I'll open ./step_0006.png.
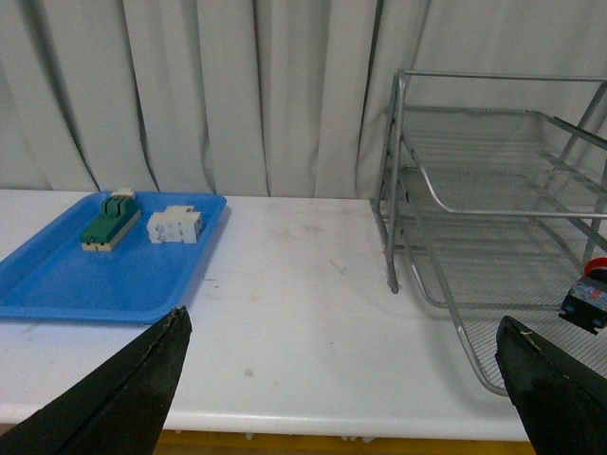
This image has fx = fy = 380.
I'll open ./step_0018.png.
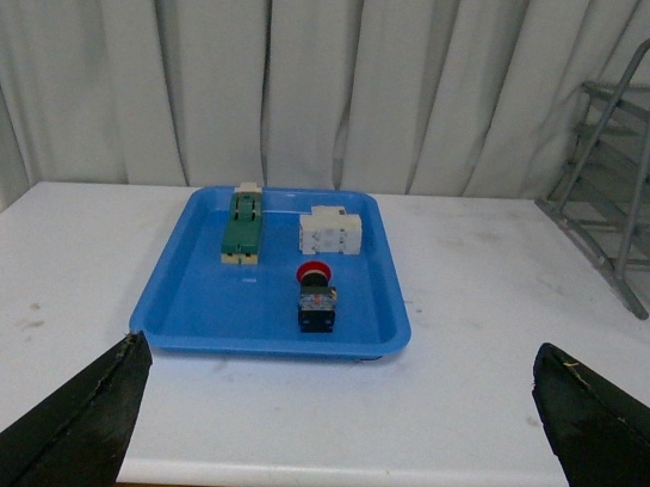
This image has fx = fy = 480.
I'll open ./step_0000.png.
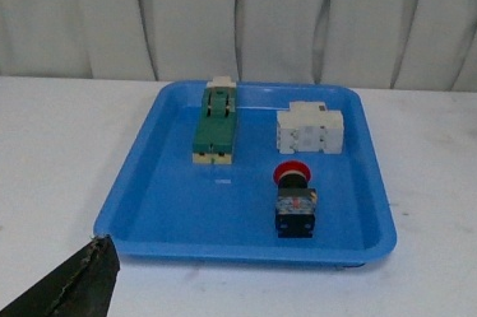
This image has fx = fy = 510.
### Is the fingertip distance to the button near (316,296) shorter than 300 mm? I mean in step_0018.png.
No

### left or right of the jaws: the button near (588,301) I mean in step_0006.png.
Right

